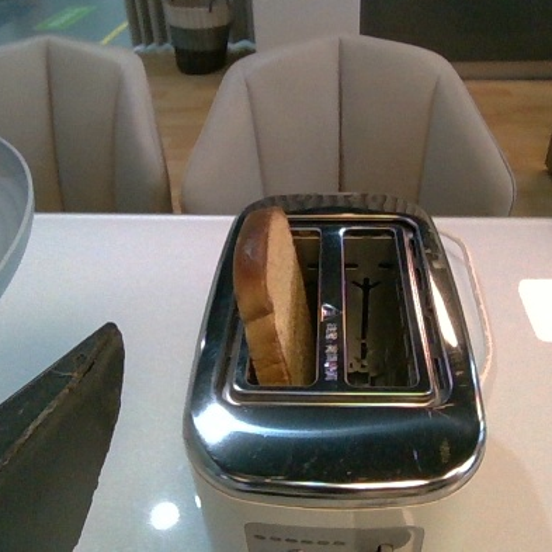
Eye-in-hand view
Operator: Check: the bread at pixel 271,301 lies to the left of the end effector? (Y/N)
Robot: Y
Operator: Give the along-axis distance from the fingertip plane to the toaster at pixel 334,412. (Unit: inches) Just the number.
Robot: 4.3
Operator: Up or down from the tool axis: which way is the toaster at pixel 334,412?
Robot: down
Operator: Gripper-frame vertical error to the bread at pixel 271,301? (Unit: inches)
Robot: 4.5 down
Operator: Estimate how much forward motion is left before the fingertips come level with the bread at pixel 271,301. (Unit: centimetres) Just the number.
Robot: 15.7
